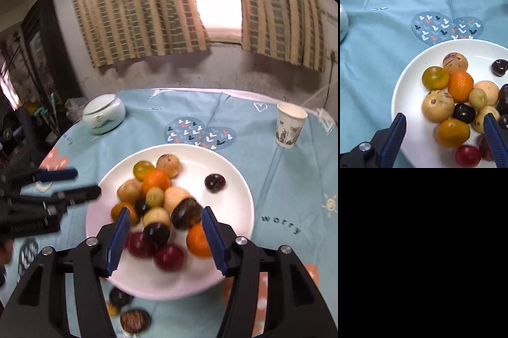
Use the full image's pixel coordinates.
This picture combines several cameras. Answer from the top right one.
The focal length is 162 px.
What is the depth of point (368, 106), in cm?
22.9
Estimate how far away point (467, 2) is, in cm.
41.5
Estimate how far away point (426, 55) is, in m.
0.26
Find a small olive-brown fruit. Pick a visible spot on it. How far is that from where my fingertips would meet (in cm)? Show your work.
Where the fingertips would meet: pixel (443, 116), depth ≈ 13.1 cm
Small olive-brown fruit: pixel (477, 96), depth ≈ 20.5 cm
Forward = object depth - fingertip depth = 20.5 - 13.1 = 7.4 cm
Right of the fingertips ≈ 4.4 cm
Down from the fingertips ≈ -0.5 cm
Total distance = √(forward² + right² + down²) = √(7.4² + 4.4² + (-0.5)²) = 8.6 cm
